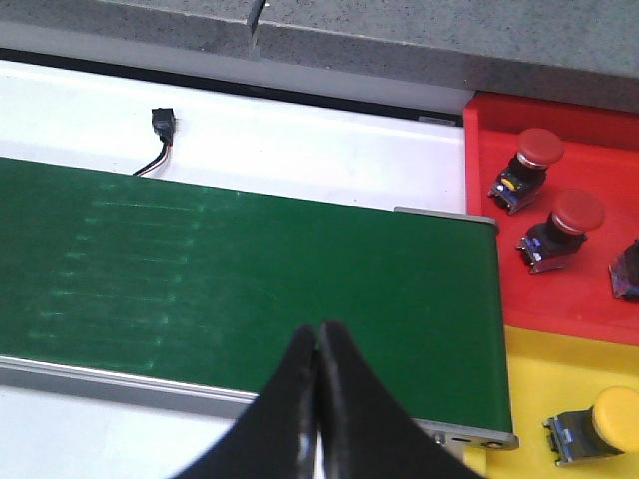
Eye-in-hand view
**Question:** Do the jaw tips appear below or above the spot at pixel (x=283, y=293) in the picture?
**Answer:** below

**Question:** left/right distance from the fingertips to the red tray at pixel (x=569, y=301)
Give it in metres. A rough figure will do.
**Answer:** right 0.20 m

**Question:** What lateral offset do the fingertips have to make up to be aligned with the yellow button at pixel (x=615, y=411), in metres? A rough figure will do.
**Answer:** right 0.17 m

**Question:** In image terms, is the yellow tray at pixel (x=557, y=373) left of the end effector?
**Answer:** no

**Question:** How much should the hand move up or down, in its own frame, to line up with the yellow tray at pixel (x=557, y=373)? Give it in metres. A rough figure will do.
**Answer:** down 0.16 m

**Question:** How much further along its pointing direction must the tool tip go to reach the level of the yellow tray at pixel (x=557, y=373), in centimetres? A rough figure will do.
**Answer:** approx. 22 cm

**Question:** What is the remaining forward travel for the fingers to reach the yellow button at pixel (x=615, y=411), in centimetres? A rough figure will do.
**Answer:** approx. 14 cm

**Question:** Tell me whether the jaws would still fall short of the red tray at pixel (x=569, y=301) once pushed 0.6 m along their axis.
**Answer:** no

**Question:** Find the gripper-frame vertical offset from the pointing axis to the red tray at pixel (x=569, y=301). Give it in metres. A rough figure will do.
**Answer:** down 0.13 m

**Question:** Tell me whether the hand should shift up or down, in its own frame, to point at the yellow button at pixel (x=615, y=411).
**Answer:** down

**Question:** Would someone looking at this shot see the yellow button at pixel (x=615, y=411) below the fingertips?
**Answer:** yes

